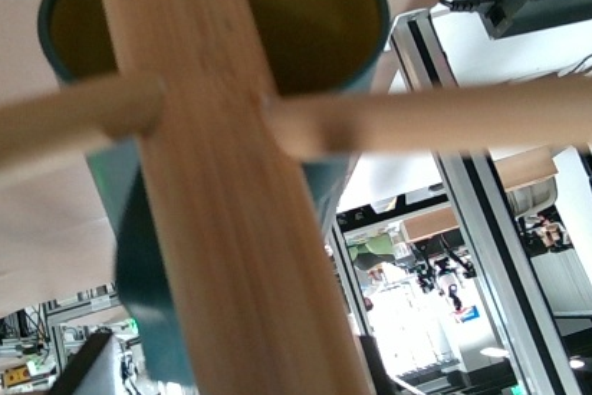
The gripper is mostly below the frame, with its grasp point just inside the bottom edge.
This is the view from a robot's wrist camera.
Input: Distance between end-effector fingertips and the post near (217, 193)?
[A] 102 mm
[B] 48 mm
[C] 23 mm
Output: [A] 102 mm
